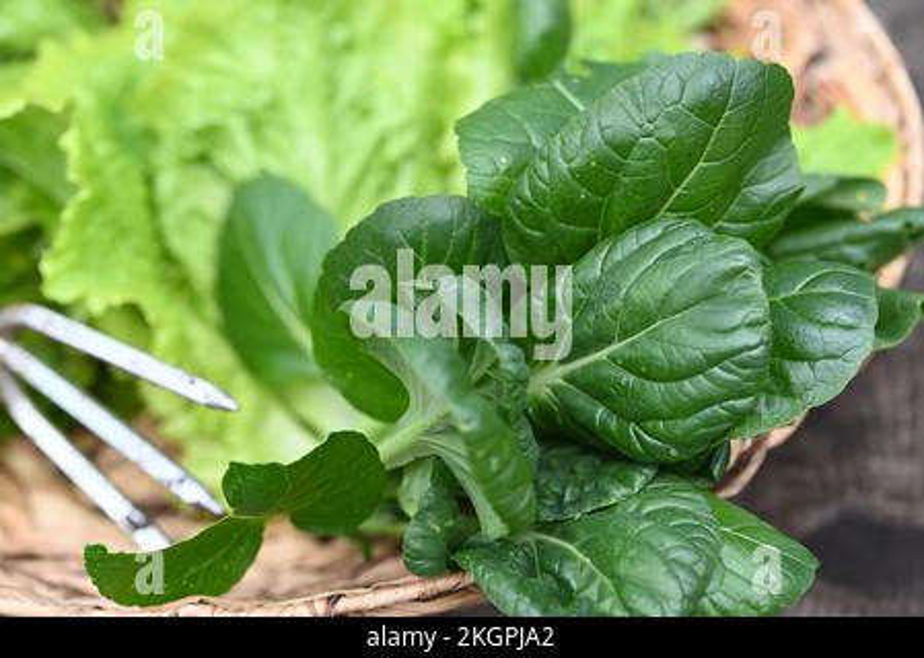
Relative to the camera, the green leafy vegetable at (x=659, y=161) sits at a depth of 660 mm.
